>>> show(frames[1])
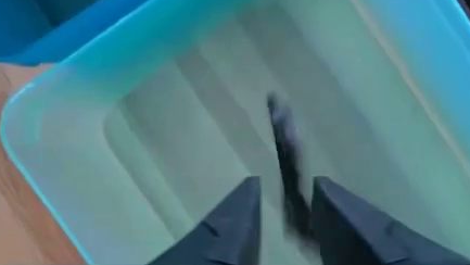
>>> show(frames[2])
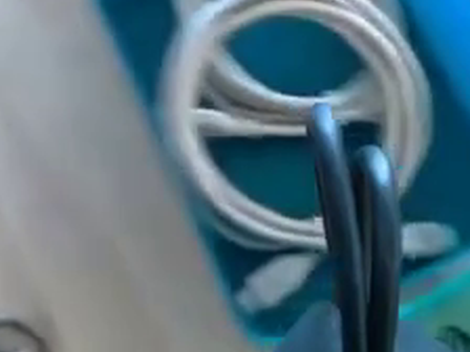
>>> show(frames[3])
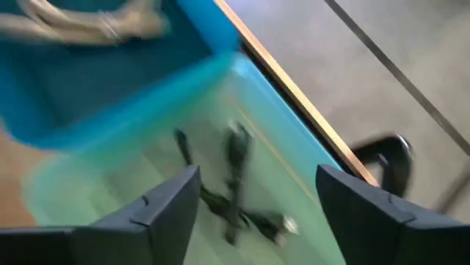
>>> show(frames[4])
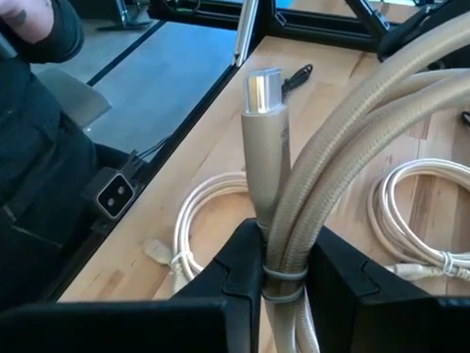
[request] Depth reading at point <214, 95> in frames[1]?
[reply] about 0.211 m
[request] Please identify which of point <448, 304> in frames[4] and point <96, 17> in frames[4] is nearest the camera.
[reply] point <448, 304> in frames[4]
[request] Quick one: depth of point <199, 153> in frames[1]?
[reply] about 0.214 m
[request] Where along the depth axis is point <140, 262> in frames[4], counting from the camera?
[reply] about 0.363 m
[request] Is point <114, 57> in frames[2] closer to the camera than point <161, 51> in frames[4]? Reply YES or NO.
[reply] YES
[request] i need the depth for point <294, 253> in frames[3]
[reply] about 0.231 m
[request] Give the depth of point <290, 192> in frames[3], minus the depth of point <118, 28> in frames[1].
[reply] 0.100 m
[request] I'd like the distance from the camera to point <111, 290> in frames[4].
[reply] about 0.348 m
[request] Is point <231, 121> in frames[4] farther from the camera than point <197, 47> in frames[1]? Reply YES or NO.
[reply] YES
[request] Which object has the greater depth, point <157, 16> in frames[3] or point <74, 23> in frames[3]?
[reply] point <157, 16> in frames[3]
